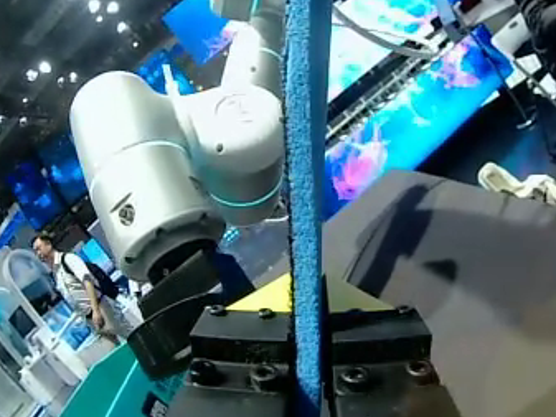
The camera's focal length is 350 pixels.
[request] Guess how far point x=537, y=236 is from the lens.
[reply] roughly 12.2 in
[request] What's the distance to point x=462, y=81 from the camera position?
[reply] roughly 79.9 in
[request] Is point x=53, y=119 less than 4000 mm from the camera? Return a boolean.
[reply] false
